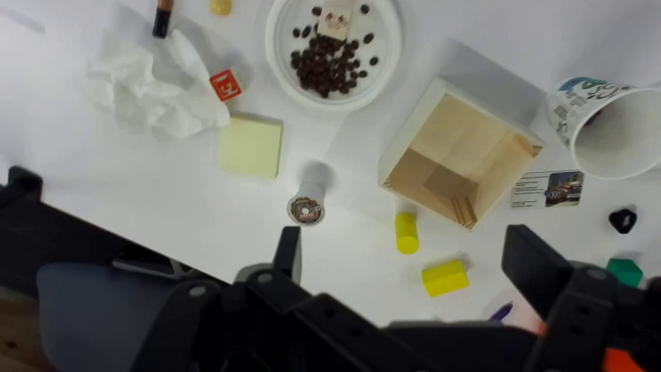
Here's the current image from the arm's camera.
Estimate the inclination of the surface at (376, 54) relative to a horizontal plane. Approximately 1 deg
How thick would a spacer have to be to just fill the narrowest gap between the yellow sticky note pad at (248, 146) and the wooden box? Approximately 13.2 cm
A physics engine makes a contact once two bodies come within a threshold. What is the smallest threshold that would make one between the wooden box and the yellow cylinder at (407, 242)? Approximately 3.9 cm
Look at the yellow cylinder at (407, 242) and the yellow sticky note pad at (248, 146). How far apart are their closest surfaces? Approximately 17.3 cm
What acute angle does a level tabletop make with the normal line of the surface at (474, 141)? Approximately 88 deg
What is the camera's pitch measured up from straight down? Approximately 29 deg
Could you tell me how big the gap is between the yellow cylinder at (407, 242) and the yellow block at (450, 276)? Approximately 8.3 cm
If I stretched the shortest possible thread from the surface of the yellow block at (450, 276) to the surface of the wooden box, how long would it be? Approximately 9.8 cm
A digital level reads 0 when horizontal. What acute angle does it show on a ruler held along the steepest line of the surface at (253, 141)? Approximately 1 deg
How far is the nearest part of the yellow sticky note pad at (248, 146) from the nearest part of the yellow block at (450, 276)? Approximately 25.7 cm
